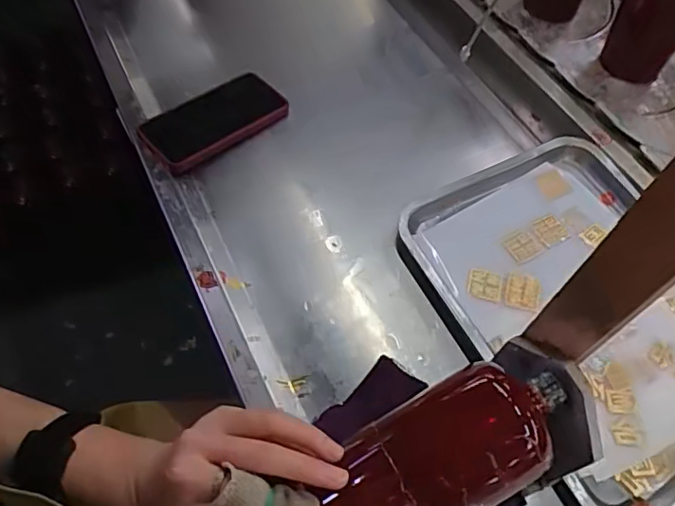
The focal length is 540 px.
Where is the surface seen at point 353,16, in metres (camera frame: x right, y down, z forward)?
(0.026, -0.390, 0.890)

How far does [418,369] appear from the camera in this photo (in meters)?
0.489

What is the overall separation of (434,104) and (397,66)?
0.118 meters

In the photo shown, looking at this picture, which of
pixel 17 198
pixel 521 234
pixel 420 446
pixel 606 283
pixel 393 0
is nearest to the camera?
pixel 606 283

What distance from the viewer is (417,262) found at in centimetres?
52.9

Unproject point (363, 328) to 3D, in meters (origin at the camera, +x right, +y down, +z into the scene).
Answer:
(0.025, 0.071, 0.511)

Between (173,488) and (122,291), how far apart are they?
1.009m

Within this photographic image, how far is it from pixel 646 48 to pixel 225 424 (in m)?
0.692

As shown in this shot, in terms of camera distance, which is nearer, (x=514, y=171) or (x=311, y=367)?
(x=311, y=367)

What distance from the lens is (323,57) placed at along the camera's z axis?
3.437ft

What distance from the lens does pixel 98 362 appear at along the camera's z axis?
122.6 cm

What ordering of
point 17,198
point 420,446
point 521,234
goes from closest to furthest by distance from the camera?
point 420,446
point 521,234
point 17,198

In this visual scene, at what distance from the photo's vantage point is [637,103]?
0.661 meters

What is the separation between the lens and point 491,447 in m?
0.329

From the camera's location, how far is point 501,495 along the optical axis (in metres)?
0.342

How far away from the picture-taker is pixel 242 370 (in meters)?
0.478

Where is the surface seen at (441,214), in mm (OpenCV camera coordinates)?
(111, -41, 578)

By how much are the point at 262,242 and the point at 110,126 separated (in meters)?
0.739

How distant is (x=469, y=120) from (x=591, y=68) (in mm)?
164

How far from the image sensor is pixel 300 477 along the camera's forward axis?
13.15 inches

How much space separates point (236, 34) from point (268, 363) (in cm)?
84.8

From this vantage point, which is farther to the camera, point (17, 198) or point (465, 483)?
point (17, 198)

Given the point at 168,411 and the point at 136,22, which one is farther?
the point at 136,22
